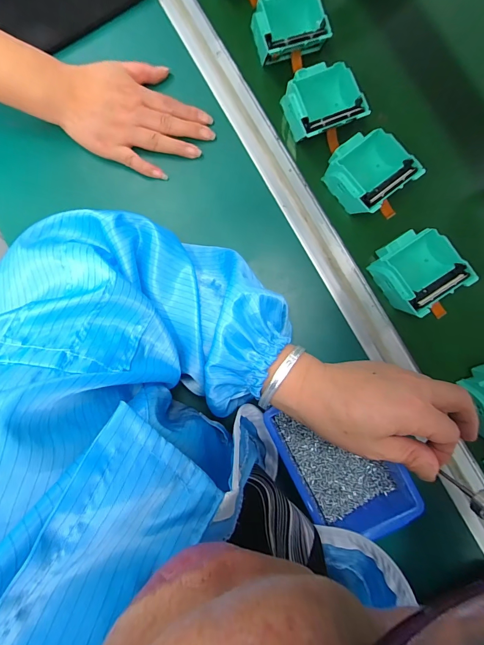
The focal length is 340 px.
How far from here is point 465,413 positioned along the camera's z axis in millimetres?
271

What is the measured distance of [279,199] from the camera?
0.382 meters

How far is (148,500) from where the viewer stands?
0.167m

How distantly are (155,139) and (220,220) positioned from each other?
11.3cm

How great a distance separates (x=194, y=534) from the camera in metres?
0.173

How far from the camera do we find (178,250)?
0.292 meters

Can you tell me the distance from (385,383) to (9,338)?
26.2 centimetres

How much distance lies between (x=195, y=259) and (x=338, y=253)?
0.525 feet

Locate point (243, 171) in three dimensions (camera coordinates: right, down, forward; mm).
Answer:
(1, -175, 388)

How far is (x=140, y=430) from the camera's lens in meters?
0.176

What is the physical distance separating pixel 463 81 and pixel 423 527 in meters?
0.513

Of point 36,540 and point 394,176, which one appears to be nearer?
point 36,540

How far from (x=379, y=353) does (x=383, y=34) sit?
39.1 centimetres

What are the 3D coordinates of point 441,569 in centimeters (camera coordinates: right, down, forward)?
(21.1, 26.2, 35.5)

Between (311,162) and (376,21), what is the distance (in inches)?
8.03

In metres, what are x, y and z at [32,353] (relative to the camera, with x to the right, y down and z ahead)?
(-0.125, 0.019, 0.201)

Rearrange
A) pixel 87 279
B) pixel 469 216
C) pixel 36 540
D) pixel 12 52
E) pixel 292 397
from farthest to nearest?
1. pixel 469 216
2. pixel 12 52
3. pixel 292 397
4. pixel 87 279
5. pixel 36 540

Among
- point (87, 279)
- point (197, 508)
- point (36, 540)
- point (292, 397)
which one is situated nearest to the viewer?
point (36, 540)

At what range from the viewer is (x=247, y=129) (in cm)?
38.9

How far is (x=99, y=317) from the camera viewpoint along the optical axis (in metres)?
0.237

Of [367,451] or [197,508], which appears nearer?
[197,508]

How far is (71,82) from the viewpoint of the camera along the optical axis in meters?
0.359

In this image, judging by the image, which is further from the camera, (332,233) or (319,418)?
(332,233)
